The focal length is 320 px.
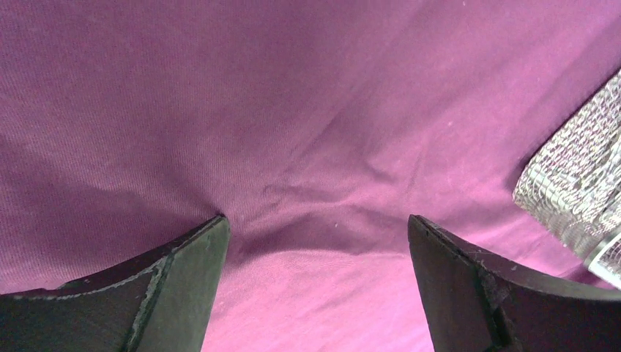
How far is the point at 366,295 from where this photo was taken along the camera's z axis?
9.77 inches

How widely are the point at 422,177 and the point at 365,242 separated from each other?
54 mm

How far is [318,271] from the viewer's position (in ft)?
0.665

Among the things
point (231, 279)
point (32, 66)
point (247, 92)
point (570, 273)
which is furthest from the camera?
point (570, 273)

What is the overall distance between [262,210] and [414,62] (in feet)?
0.318

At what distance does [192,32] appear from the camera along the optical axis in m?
0.099

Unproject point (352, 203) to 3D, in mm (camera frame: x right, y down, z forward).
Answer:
(20, 15, 175)

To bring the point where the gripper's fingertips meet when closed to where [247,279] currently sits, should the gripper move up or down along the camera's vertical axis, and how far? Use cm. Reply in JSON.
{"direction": "down", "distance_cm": 3.9}

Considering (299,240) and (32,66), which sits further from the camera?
(299,240)

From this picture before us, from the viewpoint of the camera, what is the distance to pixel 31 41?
0.085 meters

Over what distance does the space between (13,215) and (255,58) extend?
102 millimetres

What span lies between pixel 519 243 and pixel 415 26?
268 millimetres

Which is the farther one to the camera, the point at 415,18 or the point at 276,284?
the point at 276,284

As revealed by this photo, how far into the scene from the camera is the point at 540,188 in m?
0.212

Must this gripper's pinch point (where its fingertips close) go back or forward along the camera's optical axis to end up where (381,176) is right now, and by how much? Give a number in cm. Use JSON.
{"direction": "forward", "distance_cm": 2.3}

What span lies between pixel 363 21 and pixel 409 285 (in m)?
0.223

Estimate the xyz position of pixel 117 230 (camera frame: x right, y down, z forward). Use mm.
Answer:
(-82, 23, 130)

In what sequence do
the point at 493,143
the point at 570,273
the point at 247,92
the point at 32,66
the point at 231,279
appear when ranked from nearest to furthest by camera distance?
1. the point at 32,66
2. the point at 247,92
3. the point at 231,279
4. the point at 493,143
5. the point at 570,273

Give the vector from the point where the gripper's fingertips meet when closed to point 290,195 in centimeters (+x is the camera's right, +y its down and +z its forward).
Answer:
(-1.2, -1.0, 0.5)

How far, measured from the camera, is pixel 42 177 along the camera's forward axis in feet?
0.349

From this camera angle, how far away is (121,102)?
10.3 cm

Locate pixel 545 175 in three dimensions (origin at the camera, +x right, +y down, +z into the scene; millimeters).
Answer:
(154, 0, 209)

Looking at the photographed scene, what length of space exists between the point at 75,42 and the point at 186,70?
3.0 centimetres

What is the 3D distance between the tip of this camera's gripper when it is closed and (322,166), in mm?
24

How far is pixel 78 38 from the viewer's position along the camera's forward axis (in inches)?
3.49

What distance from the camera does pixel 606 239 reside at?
0.586 feet
